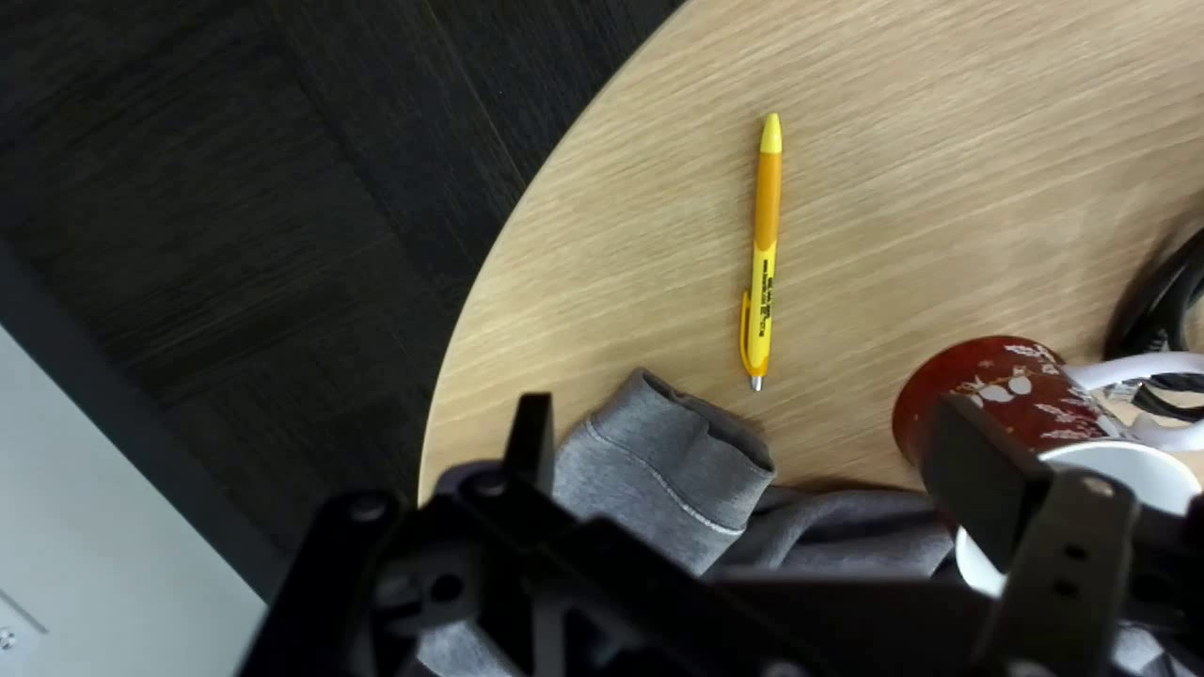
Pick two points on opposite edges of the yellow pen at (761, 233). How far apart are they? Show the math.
True span ≈ 13.7 cm
Opposite edges: (751, 388), (770, 114)
Span in pixels = sqrt((770 - 751)^2 + (388 - 114)^2) = 275 px
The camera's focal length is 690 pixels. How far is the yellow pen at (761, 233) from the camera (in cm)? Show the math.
Distance = focal length * true span / span in pixels = 690 * 13.7 / 275 = 34.4 cm
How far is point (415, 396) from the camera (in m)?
1.195
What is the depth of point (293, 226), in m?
1.051
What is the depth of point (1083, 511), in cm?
10.7
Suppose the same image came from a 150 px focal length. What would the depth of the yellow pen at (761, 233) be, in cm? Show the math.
Distance = focal length * true span / span in pixels = 150 * 13.7 / 275 = 7.5 cm
